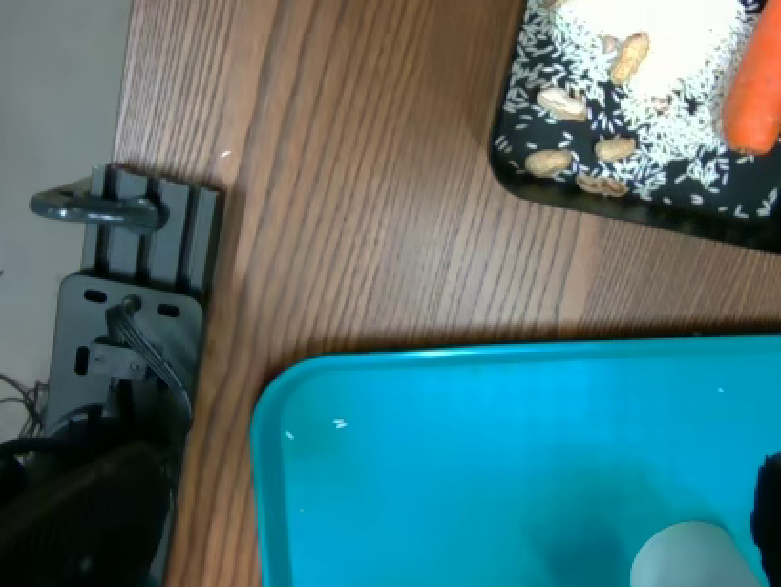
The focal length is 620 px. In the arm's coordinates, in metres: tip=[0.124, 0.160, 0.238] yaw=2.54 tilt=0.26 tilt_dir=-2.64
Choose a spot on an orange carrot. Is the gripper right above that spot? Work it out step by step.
Orange carrot: pixel (759, 96)
Spot straight below the gripper: (406, 217)
Error right in the image ≈ 0.176 m
Error up in the image ≈ 0.066 m
Image right, in the arm's axes = (cos(yaw), sin(yaw)) = (cos(2.54), sin(2.54)) = (-0.824, 0.566)
Image up, in the arm's axes = (-sin(yaw), cos(yaw)) = (-0.566, -0.824)
Move = error right × image right + error up × image up = 0.176 × (-0.824, 0.566) + 0.066 × (-0.566, -0.824) = (-0.182, 0.045) m
New position = tip + move = (0.124, 0.160) + (-0.182, 0.045) = (-0.058, 0.205) m
Length of the move = √((-0.182)² + 0.045²) = 0.187 m
Lined up (within 0.02 m)? 0.187 ≥ 0.02, so no
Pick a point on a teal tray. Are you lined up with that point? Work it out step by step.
Teal tray: pixel (474, 473)
Spot straight below the gripper: (406, 217)
Error right in the image ≈ 0.039 m
Error up in the image ≈ -0.156 m
Image right, in the arm's axes = (cos(yaw), sin(yaw)) = (cos(2.54), sin(2.54)) = (-0.824, 0.566)
Image up, in the arm's axes = (-sin(yaw), cos(yaw)) = (-0.566, -0.824)
Move = error right × image right + error up × image up = 0.039 × (-0.824, 0.566) + (-0.156) × (-0.566, -0.824) = (0.056, 0.151) m
New position = tip + move = (0.124, 0.160) + (0.056, 0.151) = (0.180, 0.311) m
Length of the move = √(0.056² + 0.151²) = 0.161 m
Lined up (within 0.02 m)? 0.161 ≥ 0.02, so no
